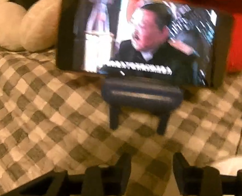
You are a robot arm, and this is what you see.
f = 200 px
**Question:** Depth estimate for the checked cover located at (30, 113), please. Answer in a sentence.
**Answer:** I'd say 226mm.

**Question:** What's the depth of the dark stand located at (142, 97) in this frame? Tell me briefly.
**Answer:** Close to 177mm.

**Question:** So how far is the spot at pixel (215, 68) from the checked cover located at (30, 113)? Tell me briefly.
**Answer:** Somewhere around 206mm.

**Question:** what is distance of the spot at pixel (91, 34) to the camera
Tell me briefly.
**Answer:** 180mm, roughly.

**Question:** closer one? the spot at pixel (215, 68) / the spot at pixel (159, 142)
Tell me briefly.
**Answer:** The spot at pixel (215, 68).

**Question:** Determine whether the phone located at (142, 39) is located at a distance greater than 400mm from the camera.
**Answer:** No

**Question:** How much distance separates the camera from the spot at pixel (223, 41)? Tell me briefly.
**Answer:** Looks like 165mm.

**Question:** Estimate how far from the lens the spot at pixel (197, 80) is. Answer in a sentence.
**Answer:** The depth is 178mm.

